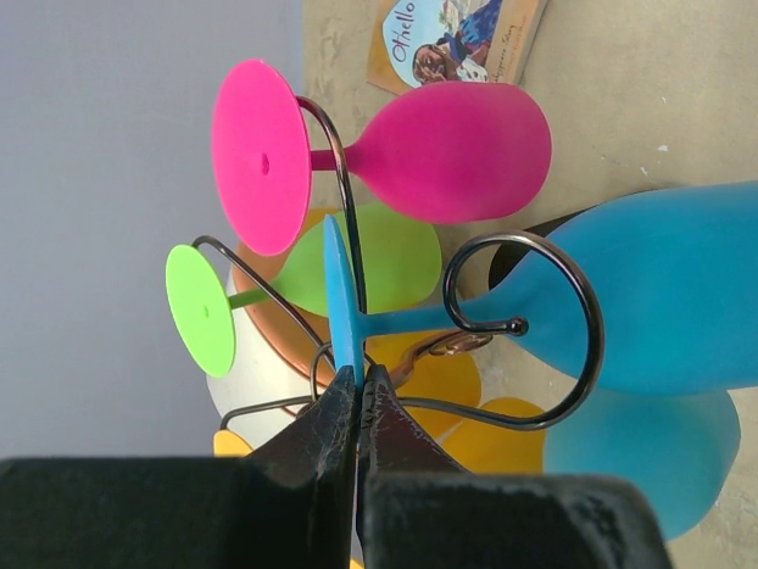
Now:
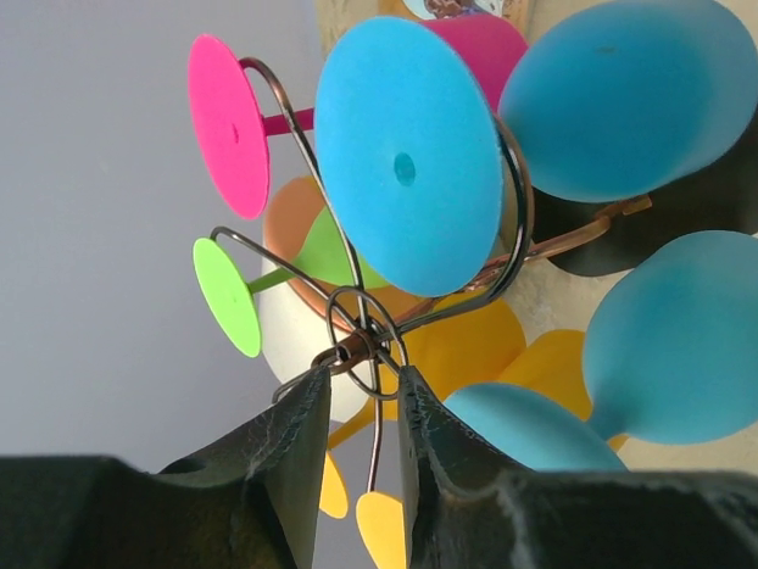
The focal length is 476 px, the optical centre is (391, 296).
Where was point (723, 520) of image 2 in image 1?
on the gripper
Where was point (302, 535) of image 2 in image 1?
on the gripper
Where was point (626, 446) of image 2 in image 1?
hidden
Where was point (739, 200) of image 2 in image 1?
hidden
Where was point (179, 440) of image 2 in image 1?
hidden
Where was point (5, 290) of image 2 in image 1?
out of view
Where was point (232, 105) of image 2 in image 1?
[268, 134]
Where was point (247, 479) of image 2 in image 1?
on the gripper
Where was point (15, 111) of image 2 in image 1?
out of view
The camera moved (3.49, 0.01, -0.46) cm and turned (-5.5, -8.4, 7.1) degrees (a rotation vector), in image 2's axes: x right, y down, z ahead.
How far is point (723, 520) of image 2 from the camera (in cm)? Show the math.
Same point in image 1: it moves with the camera, so can't triangulate
Depth ≈ 3.1 cm
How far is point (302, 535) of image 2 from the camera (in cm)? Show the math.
Same point in image 1: it moves with the camera, so can't triangulate
Depth ≈ 10.1 cm
